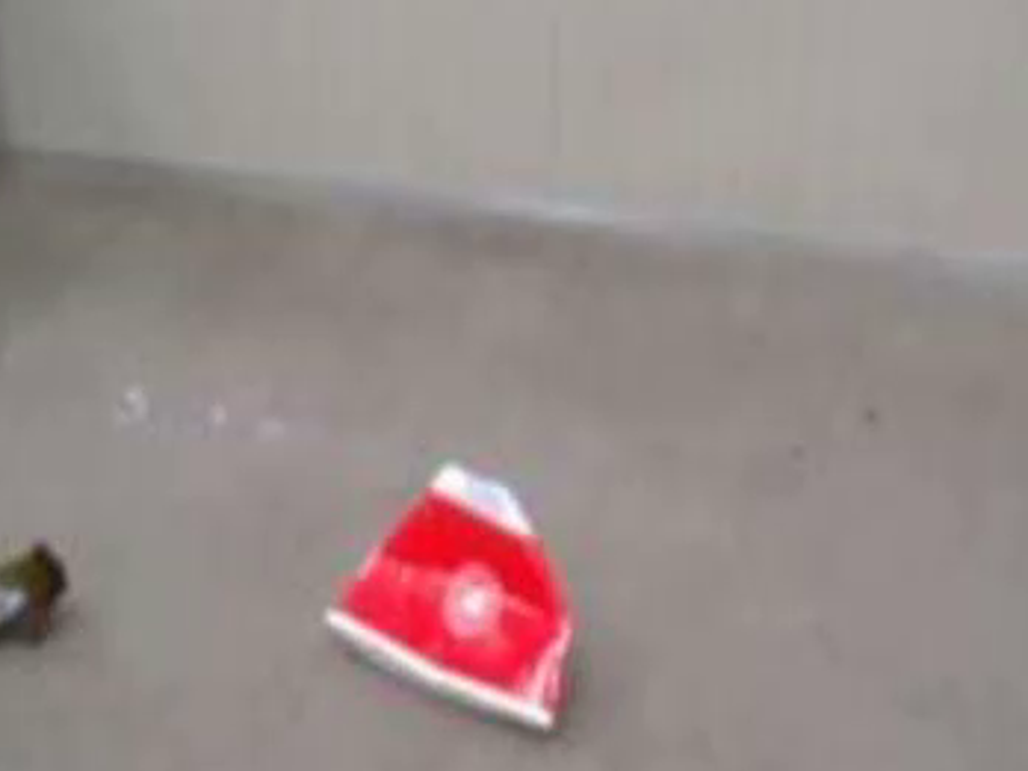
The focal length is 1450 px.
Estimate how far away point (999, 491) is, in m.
1.069
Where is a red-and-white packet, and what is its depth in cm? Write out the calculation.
Position in the image: (459, 607)
Endpoints: (376, 547), (570, 633)
Apparent size = sqrt((570 - 376)**2 + (633 - 547)**2) = 212 px
Physical size ~ 13.7 cm
Depth = focal length * physical size / apparent size = 1450 * 13.7 / 212 = 93.7 cm
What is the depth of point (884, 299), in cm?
134.2
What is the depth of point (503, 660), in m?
0.864
